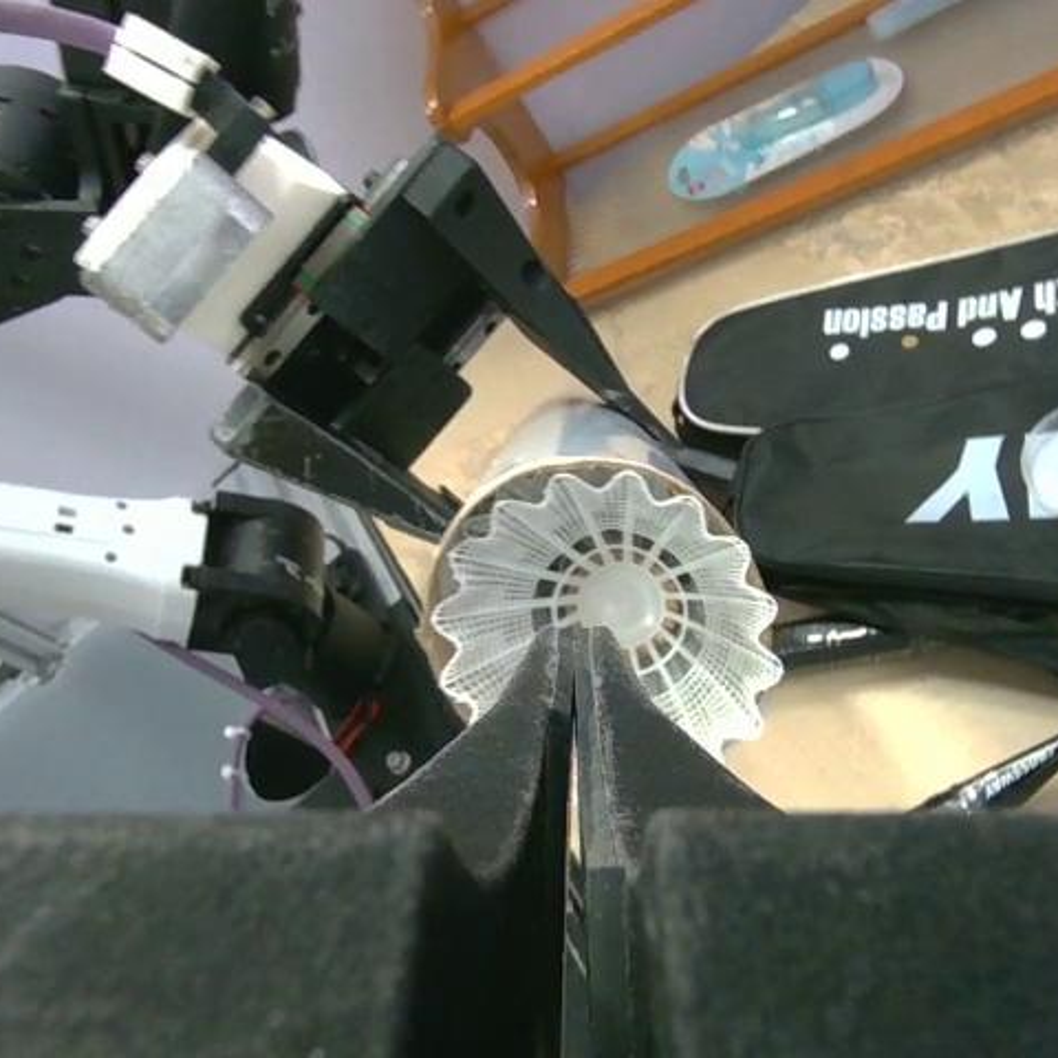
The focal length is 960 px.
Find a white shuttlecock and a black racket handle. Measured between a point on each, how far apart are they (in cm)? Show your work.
White shuttlecock: pixel (602, 556), depth ≈ 18.0 cm
Black racket handle: pixel (816, 644), depth ≈ 45.3 cm
Difference in the image plane ≈ 11.5 cm
Depth difference = 45.3 − 18.0 = 27.3 cm
Straight-line distance = √(difference in the image plane² + depth difference²) = √(11.5² + 27.3²) = 29.6 cm
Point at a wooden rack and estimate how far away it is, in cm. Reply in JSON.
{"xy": [997, 67], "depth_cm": 60.4}
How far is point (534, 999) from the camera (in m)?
0.06
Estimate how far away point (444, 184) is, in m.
0.27
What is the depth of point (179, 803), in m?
0.64
